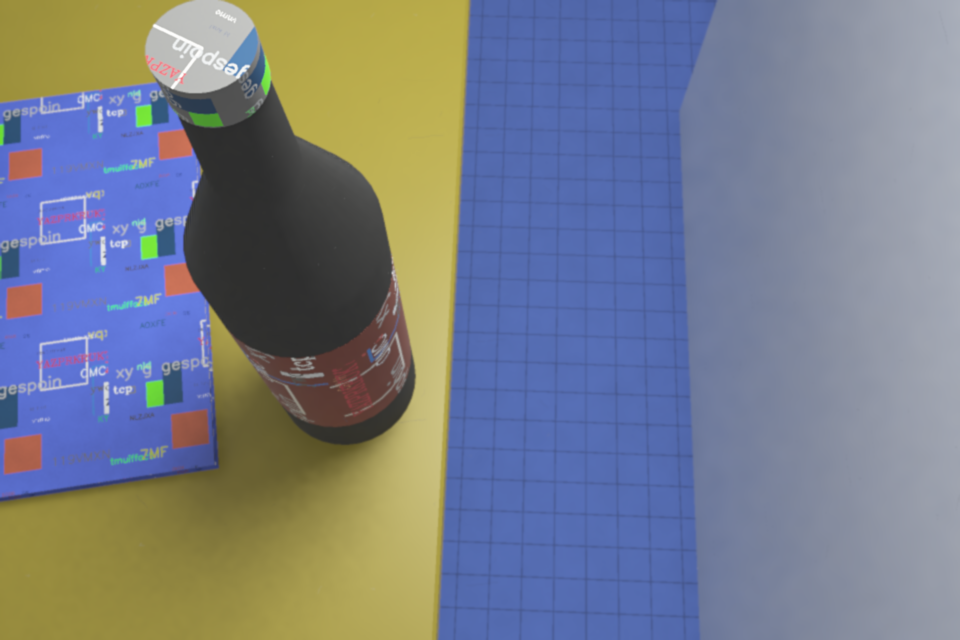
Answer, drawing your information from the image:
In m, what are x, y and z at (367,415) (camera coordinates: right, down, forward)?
(-0.056, 0.048, 0.488)

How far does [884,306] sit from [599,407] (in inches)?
30.23

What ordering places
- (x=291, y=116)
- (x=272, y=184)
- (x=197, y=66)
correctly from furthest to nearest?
(x=291, y=116), (x=272, y=184), (x=197, y=66)

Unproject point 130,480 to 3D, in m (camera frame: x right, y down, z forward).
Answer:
(-0.187, 0.086, 0.521)

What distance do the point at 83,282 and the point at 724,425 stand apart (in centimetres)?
93.6

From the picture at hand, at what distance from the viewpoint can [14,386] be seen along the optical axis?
0.53m

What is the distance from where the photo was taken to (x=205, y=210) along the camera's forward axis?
0.33 m

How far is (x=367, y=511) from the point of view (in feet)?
1.69

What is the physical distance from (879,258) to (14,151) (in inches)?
25.11

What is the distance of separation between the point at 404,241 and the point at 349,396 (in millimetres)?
148

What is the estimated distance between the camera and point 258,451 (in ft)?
1.73

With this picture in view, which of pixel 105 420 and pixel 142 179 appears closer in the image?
pixel 105 420

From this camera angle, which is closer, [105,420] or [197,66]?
[197,66]

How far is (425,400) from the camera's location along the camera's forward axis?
1.764 ft

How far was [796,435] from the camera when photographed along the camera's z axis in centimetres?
98.7

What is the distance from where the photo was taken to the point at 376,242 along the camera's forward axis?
1.188ft

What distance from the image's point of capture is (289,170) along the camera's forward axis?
0.31 metres
